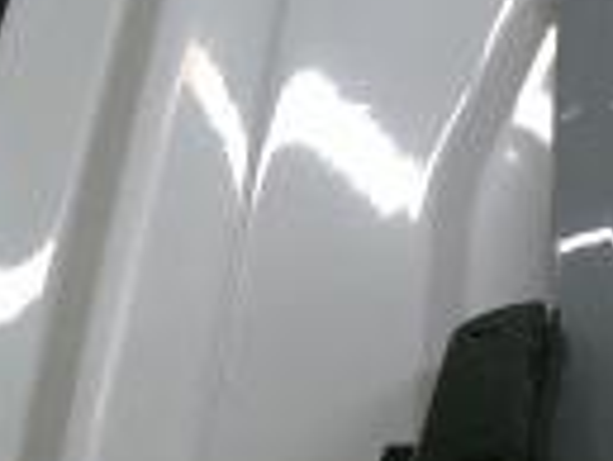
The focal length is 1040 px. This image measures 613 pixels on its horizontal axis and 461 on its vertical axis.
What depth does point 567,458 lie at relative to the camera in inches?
3.65

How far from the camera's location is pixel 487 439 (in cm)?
7.7

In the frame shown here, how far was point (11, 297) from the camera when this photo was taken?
0.406 feet

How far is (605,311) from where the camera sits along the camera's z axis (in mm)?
101
